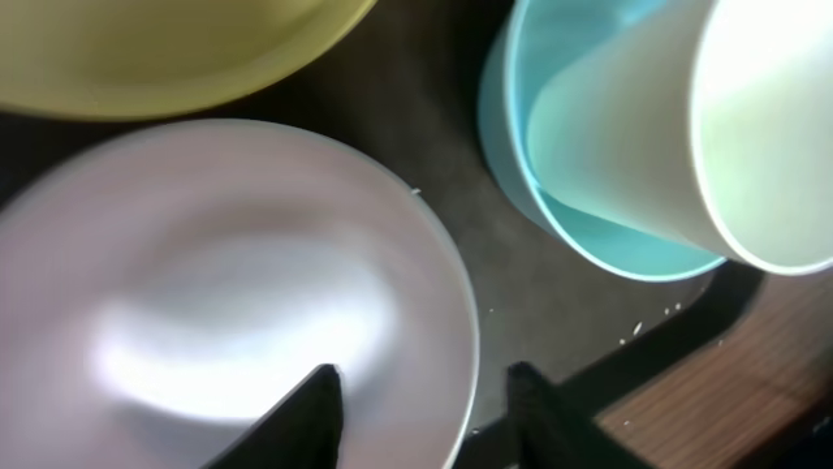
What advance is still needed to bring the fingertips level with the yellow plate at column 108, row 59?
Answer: 6.2 cm
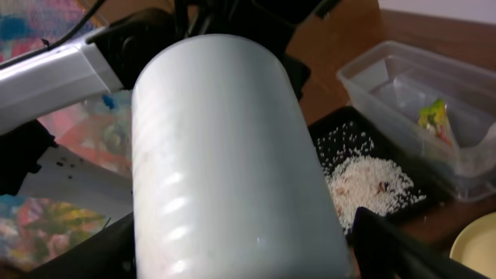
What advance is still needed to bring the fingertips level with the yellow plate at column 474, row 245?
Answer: 15.5 cm
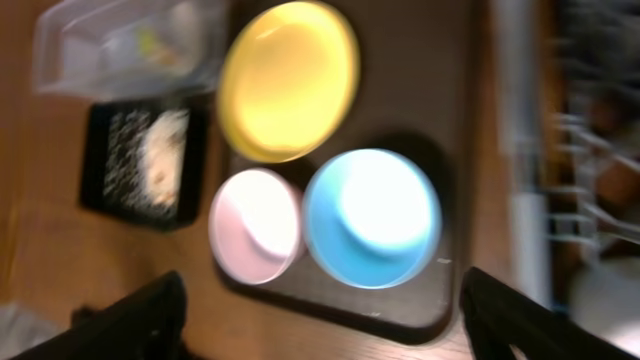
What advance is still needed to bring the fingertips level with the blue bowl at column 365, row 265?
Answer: 17.3 cm
